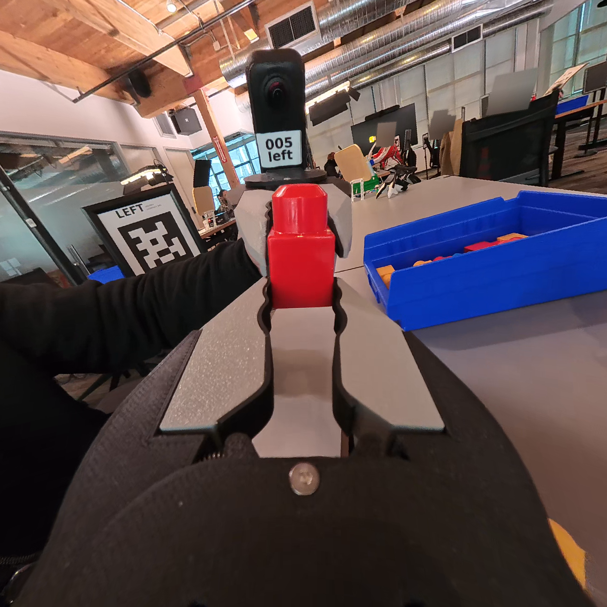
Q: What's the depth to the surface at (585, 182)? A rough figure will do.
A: 2.9 m
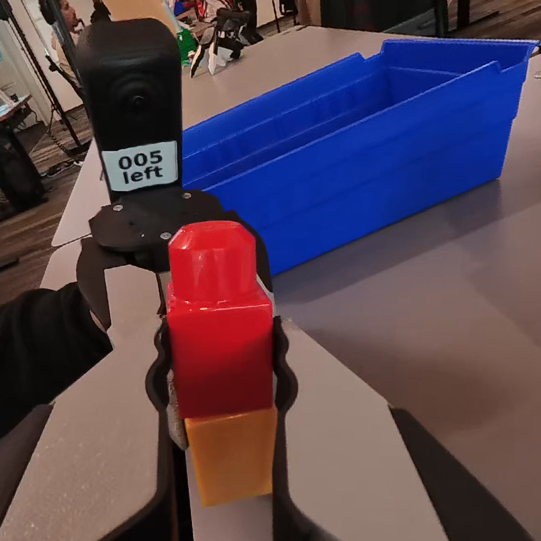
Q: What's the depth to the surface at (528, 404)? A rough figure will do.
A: 0.2 m
